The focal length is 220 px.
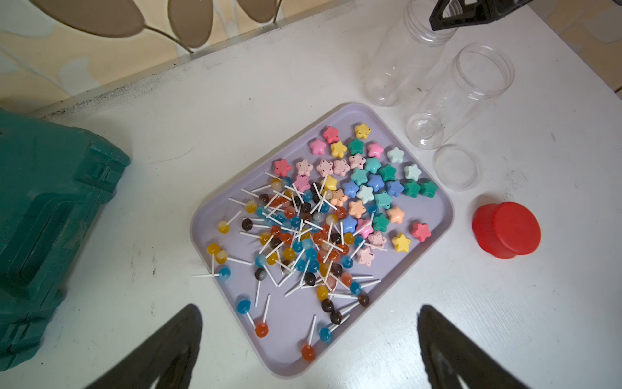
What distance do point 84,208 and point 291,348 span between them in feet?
0.934

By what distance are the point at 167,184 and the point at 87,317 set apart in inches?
6.54

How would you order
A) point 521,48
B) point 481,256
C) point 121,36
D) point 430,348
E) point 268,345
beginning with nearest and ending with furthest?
point 430,348 < point 268,345 < point 481,256 < point 121,36 < point 521,48

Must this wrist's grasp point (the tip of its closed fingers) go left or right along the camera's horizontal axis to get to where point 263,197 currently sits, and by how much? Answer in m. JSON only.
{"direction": "left", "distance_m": 0.063}

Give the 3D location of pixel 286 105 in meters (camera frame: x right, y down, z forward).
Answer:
(-0.039, -0.130, 0.344)

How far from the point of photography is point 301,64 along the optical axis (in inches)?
14.47

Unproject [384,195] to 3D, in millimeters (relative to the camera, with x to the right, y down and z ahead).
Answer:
(100, 3, 295)

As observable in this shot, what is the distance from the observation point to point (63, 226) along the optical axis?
243mm

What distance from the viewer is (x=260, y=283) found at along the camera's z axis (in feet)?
0.885

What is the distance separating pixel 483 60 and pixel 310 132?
0.216 metres

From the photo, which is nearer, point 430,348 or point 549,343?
point 430,348

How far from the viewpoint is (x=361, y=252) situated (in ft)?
0.895

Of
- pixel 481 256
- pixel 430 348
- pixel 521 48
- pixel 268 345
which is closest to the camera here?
pixel 430 348

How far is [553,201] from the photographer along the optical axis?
324 mm

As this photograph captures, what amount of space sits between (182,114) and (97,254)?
0.206m

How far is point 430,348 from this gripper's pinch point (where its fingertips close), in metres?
0.048

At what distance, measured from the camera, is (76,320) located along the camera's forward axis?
0.823 feet

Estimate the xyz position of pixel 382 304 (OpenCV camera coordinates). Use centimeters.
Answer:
(9.0, 13.1, 27.3)

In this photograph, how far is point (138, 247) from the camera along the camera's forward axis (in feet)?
0.904

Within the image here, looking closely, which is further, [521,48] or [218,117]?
[521,48]

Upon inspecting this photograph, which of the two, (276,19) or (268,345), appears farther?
(276,19)

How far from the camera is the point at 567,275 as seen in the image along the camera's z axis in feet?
0.968

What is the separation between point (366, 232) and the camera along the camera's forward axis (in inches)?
11.11

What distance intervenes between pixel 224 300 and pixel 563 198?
50.1 centimetres

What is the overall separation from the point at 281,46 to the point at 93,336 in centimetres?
45.7

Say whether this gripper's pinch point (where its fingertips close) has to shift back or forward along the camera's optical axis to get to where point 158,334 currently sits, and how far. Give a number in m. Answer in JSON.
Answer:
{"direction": "back", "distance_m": 0.021}

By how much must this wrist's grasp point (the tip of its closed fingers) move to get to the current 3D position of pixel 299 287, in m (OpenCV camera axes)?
(-0.013, 0.057, 0.172)
